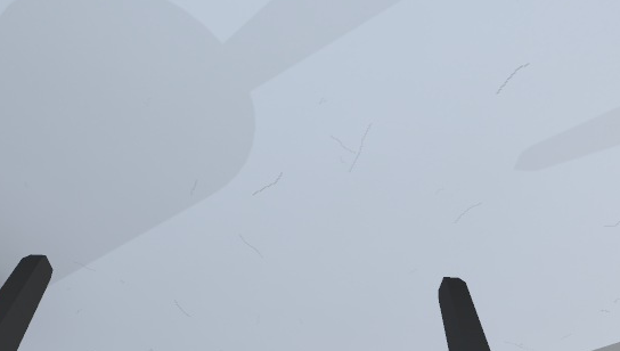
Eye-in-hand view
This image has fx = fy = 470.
<question>From the camera, how far is point (488, 279)?
[A] 13.8 centimeters
[B] 6.3 centimeters</question>
<answer>A</answer>
<question>Point (157, 220) further away than point (543, 8)?
[A] Yes
[B] No</question>
<answer>A</answer>
<question>I need the actual distance from point (488, 279) to point (291, 140), not the on-screen one.
[A] 7.4 centimeters
[B] 4.3 centimeters
[C] 12.7 centimeters</question>
<answer>A</answer>
